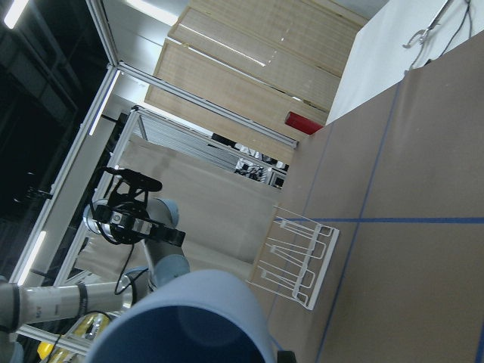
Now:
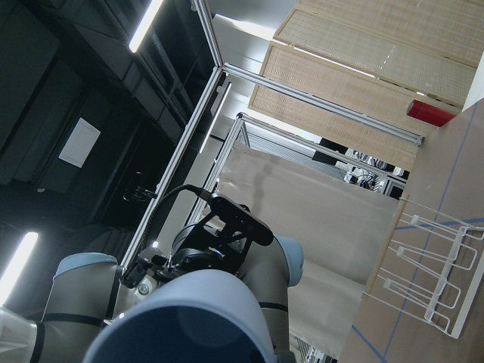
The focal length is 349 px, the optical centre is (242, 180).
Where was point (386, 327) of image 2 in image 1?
[266, 303]
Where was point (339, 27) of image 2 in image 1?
[230, 30]
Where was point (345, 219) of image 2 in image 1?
[236, 208]
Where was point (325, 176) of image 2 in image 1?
[219, 169]
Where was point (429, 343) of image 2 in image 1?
[294, 314]
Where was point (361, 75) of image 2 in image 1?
[250, 79]
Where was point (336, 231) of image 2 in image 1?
[229, 219]
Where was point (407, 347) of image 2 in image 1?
[280, 318]
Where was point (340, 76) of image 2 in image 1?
[231, 79]
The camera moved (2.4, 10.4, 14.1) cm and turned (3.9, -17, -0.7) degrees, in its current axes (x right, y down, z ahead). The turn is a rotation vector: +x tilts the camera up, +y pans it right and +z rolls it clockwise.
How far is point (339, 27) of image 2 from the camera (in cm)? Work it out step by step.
Match in image 1: (230, 30)
Lens distortion: small
Without the rotation = (230, 30) rotated by (-3.9, 17, 0.7) degrees = (336, 53)
Parallax in y = 53 − 27 = 26 px
Pixels from centre = 53 − 180 = -127 px
Depth = (focal length × move down − pixels from centre × move ahead) / parallax = (349 × 10.4 − (-127) × 14.1) / 26 = (3629.6 − (-1790.7)) / 26 = 5420.3 / 26 = 208.5 cm
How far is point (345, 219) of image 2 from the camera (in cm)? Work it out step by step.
Match in image 1: (236, 208)
Lens distortion: small
Without the rotation = (236, 208) rotated by (-3.9, 17, 0.7) degrees = (342, 234)
Parallax in y = 234 − 219 = 15 px
Pixels from centre = 234 − 180 = 54 px
Depth = (focal length × move down − pixels from centre × move ahead) / parallax = (349 × 10.4 − 54 × 14.1) / 15 = (3629.6 − 761.4) / 15 = 2868.2 / 15 = 191.2 cm
